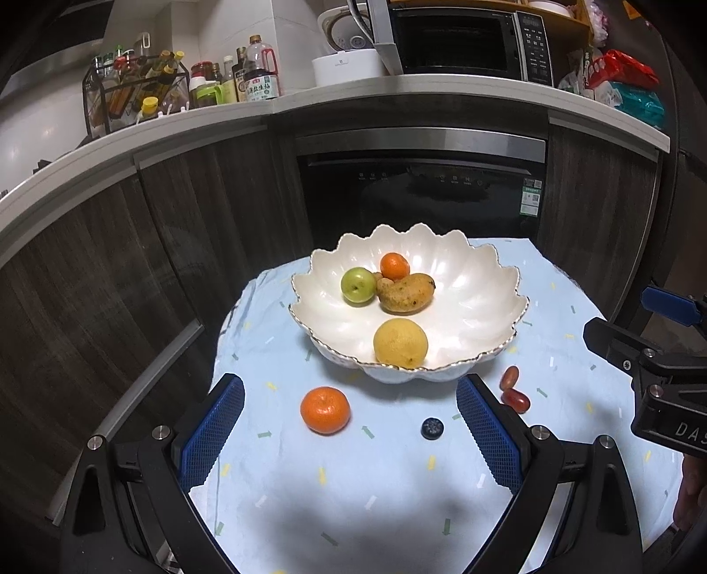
Do you know how wide the green apple is? No need to be exact. 5 cm
How wide do my fingers need to spread to hold the small orange at (325, 409)? No need to be exact. 4 cm
What's the z-distance of the white scalloped bowl from the camera? No need to be exact. 32 cm
The blueberry or the green apple, which one's closer? The blueberry
